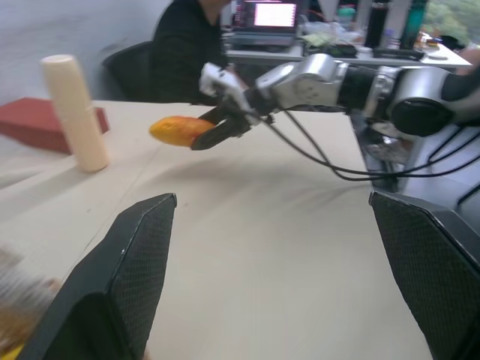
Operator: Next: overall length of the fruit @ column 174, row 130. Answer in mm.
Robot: about 88 mm
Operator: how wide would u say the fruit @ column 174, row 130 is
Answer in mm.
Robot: about 47 mm
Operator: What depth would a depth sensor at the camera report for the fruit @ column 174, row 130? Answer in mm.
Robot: about 476 mm
